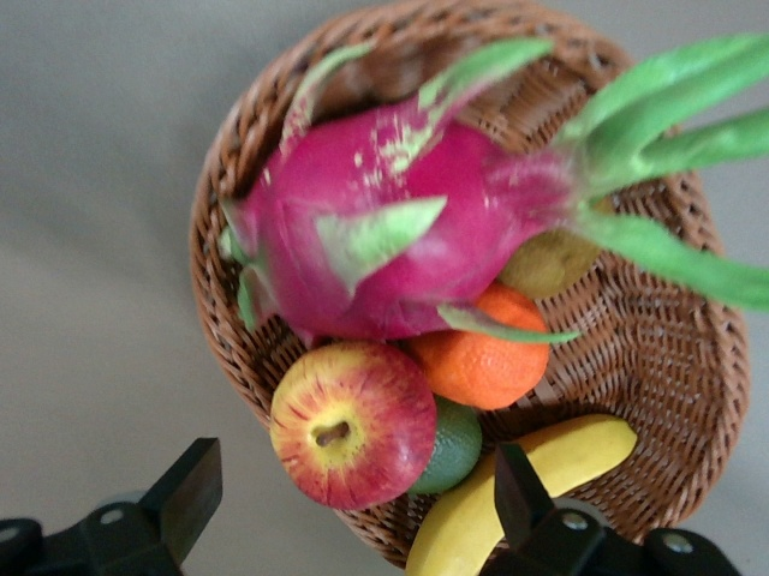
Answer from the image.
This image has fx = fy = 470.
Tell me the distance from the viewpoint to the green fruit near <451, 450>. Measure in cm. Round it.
Maybe 25 centimetres.
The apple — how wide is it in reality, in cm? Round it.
It measures about 7 centimetres.
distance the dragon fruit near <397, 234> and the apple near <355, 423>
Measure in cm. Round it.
It's about 8 centimetres.
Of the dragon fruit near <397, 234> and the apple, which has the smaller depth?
The dragon fruit is in front.
